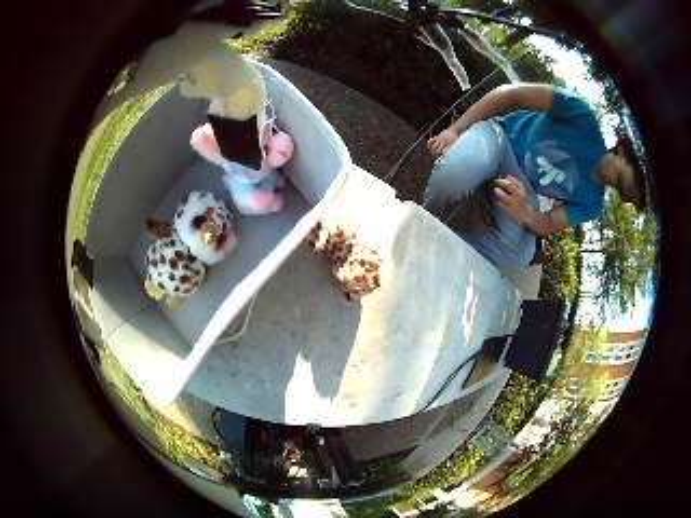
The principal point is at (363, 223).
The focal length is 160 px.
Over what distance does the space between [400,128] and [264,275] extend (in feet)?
4.244

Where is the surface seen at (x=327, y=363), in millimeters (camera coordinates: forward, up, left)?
(257, -232, 64)

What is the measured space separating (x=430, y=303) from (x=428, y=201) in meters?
0.422

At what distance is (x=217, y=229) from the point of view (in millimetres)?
151

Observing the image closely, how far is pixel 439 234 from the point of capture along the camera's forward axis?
387mm

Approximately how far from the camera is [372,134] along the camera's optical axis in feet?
3.019

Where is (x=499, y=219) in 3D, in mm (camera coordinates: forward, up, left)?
(546, 88, -581)

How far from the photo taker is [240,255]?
20.7cm

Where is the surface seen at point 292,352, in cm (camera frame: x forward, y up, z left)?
(23.5, -19.6, 11.9)

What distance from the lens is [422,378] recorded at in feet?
1.149

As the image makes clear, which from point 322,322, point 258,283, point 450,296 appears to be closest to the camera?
point 258,283

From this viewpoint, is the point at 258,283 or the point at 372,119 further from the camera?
the point at 372,119

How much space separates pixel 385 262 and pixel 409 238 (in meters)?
0.079

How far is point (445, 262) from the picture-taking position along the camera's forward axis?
1.282 ft

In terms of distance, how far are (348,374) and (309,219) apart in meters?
0.332

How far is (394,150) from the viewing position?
97.7 cm

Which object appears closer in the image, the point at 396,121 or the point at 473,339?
the point at 473,339

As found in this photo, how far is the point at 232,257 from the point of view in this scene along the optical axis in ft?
0.660

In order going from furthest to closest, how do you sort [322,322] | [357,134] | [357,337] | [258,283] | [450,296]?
[357,134], [450,296], [357,337], [322,322], [258,283]

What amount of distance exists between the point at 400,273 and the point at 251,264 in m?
0.273

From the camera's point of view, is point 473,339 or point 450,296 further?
point 473,339

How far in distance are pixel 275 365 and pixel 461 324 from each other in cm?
49.7

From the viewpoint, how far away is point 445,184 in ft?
1.519
